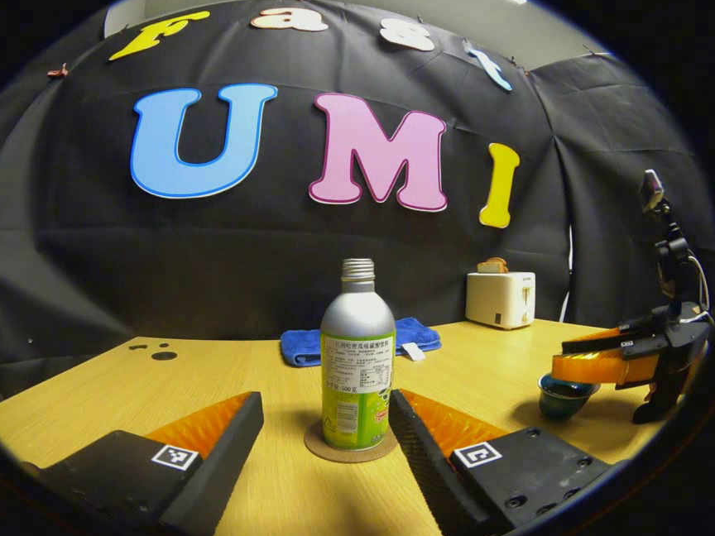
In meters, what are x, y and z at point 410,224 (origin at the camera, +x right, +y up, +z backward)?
(0.107, 0.099, -0.521)

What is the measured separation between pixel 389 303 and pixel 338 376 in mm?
392

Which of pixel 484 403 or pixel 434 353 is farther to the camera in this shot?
pixel 434 353

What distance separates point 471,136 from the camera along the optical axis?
530mm

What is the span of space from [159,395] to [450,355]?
16.67 inches

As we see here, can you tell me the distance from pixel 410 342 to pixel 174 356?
15.77 inches

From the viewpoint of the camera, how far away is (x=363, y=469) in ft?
0.46

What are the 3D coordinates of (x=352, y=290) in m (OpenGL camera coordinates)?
(-0.004, -0.018, -0.179)

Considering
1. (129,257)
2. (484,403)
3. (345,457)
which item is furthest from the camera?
(129,257)

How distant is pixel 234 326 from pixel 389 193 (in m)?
0.41

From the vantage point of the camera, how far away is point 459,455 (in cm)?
6.6

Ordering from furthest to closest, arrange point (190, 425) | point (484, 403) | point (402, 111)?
point (402, 111) → point (484, 403) → point (190, 425)

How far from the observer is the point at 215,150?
364mm

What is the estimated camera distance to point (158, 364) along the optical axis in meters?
0.29

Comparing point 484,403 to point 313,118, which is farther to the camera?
point 313,118

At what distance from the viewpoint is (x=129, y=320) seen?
0.37 meters

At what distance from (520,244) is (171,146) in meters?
0.89

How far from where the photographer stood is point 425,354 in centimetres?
40.7

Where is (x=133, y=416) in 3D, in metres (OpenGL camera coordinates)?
(-0.216, -0.171, -0.150)

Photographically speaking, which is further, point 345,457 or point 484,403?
point 484,403

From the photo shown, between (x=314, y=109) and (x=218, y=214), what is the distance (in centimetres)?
28.5

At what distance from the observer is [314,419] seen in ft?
0.71

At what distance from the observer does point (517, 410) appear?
19.8 cm
